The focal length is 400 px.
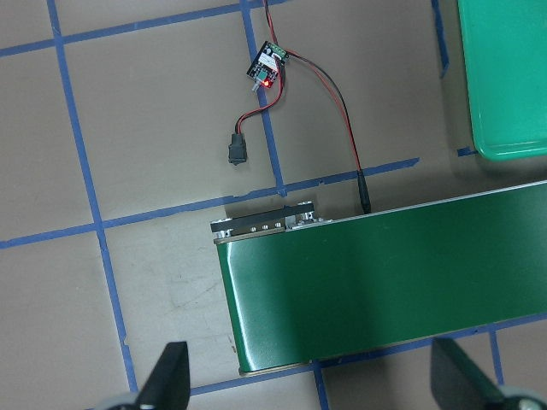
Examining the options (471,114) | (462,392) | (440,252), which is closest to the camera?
(462,392)

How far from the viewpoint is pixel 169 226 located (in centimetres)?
51.2

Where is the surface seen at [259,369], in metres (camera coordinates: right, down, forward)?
(-0.018, 0.182, 0.442)

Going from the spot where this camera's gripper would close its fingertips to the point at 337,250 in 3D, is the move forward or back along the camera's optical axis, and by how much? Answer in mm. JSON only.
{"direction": "forward", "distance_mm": 283}

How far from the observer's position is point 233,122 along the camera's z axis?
0.510m

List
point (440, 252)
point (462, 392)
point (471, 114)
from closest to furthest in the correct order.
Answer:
point (462, 392) → point (440, 252) → point (471, 114)

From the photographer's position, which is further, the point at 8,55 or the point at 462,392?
the point at 8,55

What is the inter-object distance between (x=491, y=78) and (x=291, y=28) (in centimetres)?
26.8

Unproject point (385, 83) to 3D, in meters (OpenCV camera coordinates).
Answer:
(0.142, -0.160, 0.514)

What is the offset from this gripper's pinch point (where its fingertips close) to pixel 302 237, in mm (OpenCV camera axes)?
(18, -23, 282)

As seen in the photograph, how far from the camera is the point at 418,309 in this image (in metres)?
0.449

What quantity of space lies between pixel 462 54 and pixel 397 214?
24.3 centimetres

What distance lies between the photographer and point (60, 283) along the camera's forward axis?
51.0cm

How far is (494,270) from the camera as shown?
1.483 feet

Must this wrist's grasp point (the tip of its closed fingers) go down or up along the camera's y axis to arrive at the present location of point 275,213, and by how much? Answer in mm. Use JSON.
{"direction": "up", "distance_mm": 50}

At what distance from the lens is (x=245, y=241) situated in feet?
1.441

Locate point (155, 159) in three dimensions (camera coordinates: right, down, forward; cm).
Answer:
(-15.5, -6.1, 50.8)

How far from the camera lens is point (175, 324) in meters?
0.516

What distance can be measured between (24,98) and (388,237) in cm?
48.0

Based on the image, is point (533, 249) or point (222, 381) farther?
point (222, 381)

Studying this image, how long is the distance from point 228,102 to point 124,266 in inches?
9.87

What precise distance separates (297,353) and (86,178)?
338 millimetres

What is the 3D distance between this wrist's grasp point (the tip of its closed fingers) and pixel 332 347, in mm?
306

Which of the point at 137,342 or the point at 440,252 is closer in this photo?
the point at 440,252

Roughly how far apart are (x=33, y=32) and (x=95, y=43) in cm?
7.9

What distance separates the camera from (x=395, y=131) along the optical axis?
1.694 ft

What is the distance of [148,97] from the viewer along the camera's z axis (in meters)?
0.505
